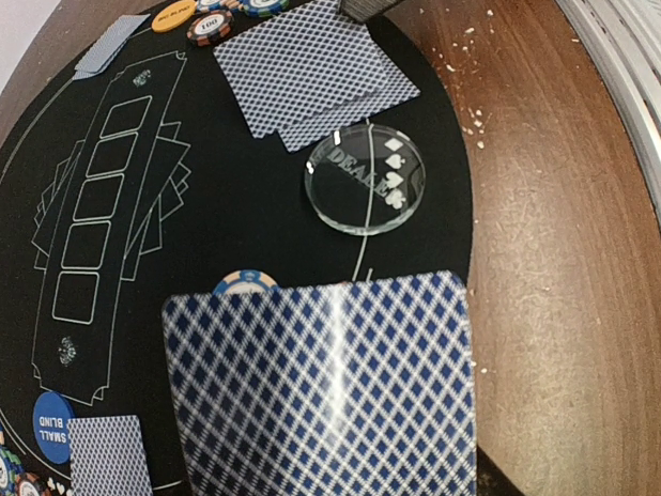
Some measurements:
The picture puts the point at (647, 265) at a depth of 141 mm.
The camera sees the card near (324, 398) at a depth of 59 mm.
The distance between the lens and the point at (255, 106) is 197 mm.
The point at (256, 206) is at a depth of 189 mm.
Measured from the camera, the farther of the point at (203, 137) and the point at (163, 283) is the point at (203, 137).
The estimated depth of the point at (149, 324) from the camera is 179 mm.
